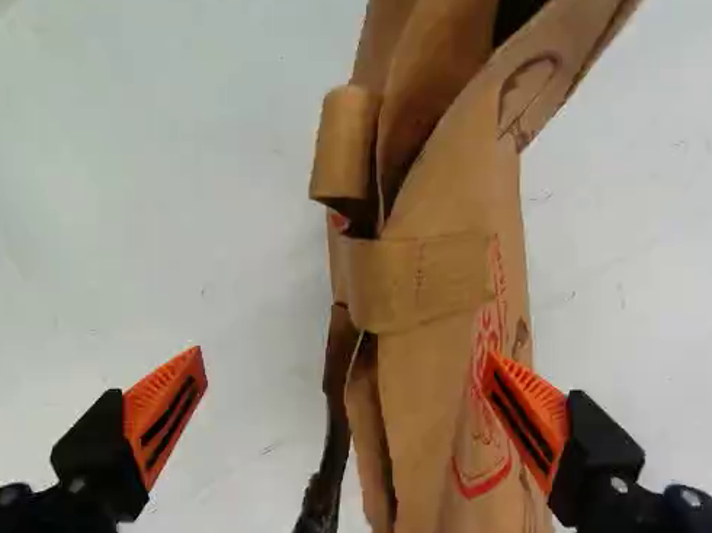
Operator: In the actual world, the point at (600, 474) is how far from the point at (95, 430) in cm? Digits only.
Robot: 17
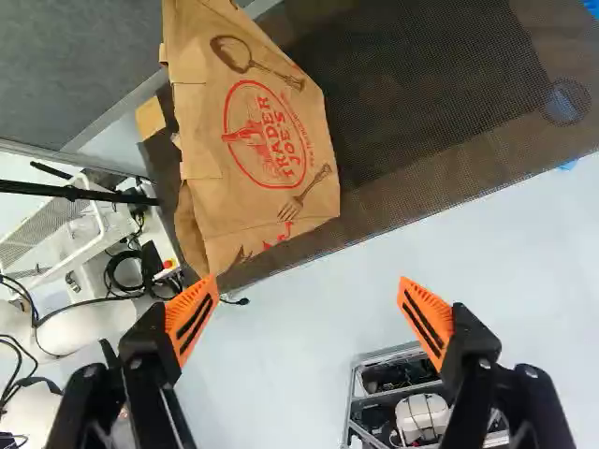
Operator: In the actual world, the point at (426, 341) is how far from the tabletop at (412, 93) in cm? Digits only.
Robot: 53
